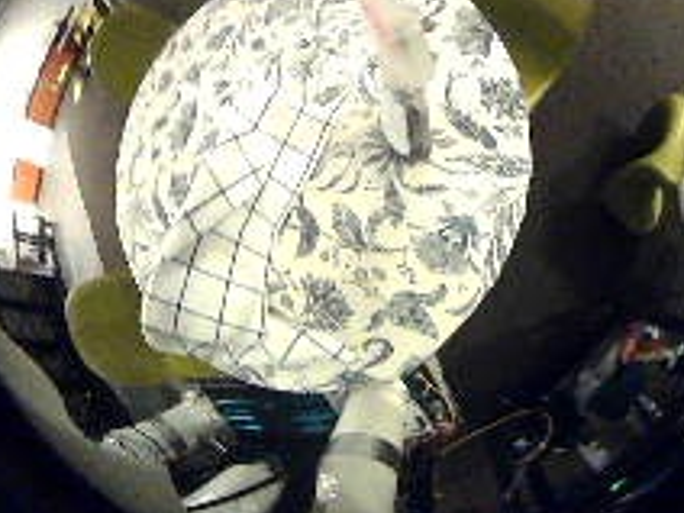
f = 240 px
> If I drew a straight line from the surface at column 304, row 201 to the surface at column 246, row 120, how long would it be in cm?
17.5
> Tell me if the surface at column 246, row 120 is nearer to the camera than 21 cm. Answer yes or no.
No
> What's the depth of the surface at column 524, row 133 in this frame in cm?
24.9
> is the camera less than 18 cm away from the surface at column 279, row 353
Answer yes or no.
No
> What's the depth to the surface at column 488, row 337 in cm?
113.6
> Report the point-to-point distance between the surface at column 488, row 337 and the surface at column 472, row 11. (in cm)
133.4
